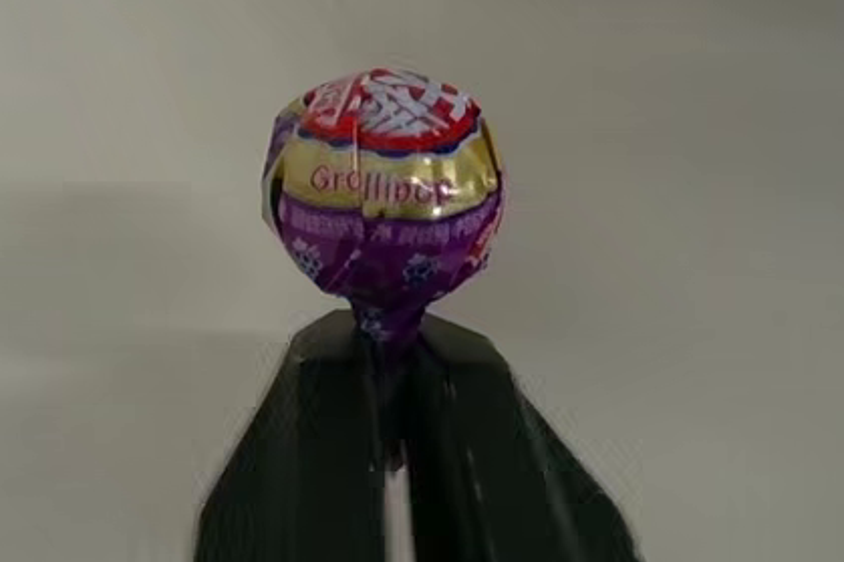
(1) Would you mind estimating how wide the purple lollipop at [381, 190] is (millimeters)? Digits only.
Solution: 28
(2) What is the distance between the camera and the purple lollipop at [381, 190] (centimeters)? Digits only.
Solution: 8.1
